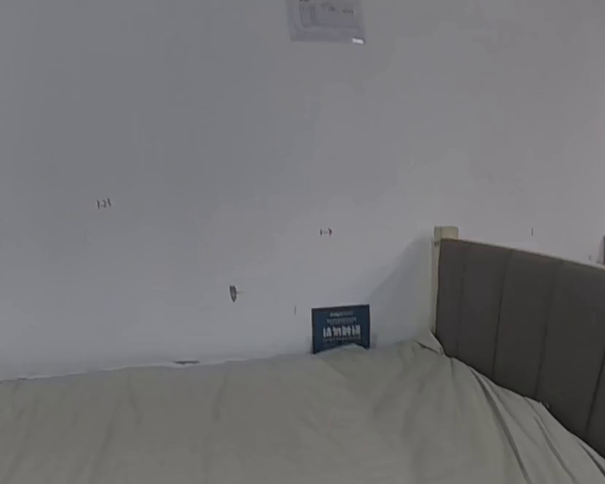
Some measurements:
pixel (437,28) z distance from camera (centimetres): 124.2
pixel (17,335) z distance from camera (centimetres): 102.6
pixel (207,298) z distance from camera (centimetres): 114.4
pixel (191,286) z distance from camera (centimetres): 113.4
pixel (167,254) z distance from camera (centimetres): 111.6
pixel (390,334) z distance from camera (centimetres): 126.1
